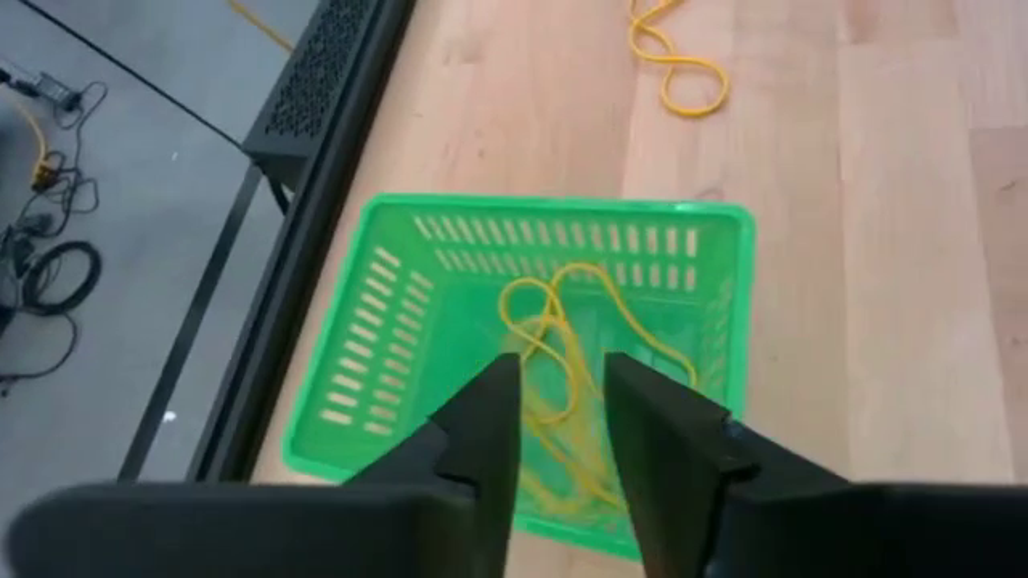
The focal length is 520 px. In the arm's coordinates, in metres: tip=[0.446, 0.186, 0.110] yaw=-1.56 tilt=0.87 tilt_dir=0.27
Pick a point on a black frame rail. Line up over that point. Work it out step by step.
Black frame rail: at (314, 241)
Spot straight below the gripper: (628, 466)
Offset right in the image: about -0.152 m
Offset up in the image: about 0.122 m
Image right, in the arm's axes = (cos(yaw), sin(yaw)) = (cos(-1.56), sin(-1.56)) = (0.011, -1.000)
Image up, in the arm's axes = (-sin(yaw), cos(yaw)) = (1.000, 0.011)
Move = offset right * image right + offset up * image up = -0.152 * (0.011, -1.000) + 0.122 * (1.000, 0.011) = (0.120, 0.153) m
New position = tip + move = (0.446, 0.186) + (0.120, 0.153) = (0.566, 0.339) m
Length of the move = sqrt(0.120^2 + 0.153^2) = 0.194 m
Lined up before moving (within 0.02 m)? 0.194 >= 0.02, so no
